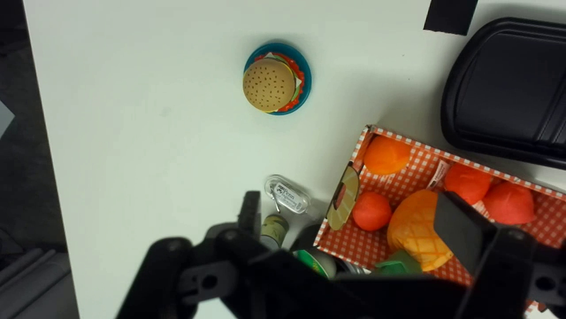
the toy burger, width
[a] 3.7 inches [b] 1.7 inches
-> [a]
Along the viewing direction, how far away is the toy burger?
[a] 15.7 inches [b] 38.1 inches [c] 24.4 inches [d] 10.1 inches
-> [a]
